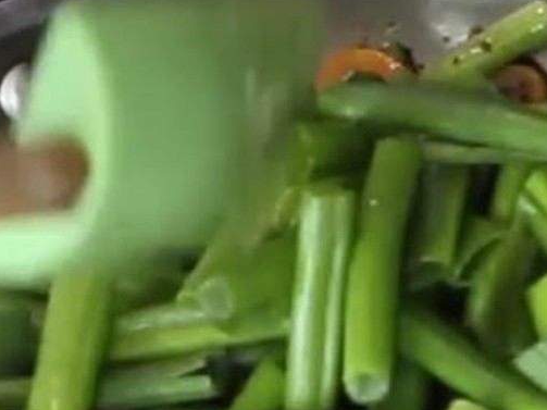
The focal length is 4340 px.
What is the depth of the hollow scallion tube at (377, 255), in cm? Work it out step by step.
Edges: (394, 136), (360, 404)
True size ≈ 5.1 cm
Size in the image = √((394 - 360)² + (404 - 136)²) = 270 px
Distance from the camera = focal length · true size / size in the image = 4340 · 5.1 / 270 = 82.0 cm
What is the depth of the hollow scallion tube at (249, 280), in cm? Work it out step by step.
Edges: (192, 298), (295, 249)
True size ≈ 2.2 cm
Size in the image = √((295 - 192)² + (298 - 249)²) = 114 px
Distance from the camera = focal length · true size / size in the image = 4340 · 2.2 / 114 = 83.8 cm
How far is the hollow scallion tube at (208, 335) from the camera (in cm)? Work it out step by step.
Edges: (110, 340), (287, 324)
True size ≈ 3.4 cm
Size in the image = √((287 - 110)² + (340 - 324)²) = 178 px
Distance from the camera = focal length · true size / size in the image = 4340 · 3.4 / 178 = 82.9 cm
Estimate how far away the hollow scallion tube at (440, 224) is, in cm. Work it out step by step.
Edges: (449, 164), (428, 281)
True size ≈ 2.3 cm
Size in the image = √((449 - 428)² + (281 - 164)²) = 119 px
Distance from the camera = focal length · true size / size in the image = 4340 · 2.3 / 119 = 83.9 cm
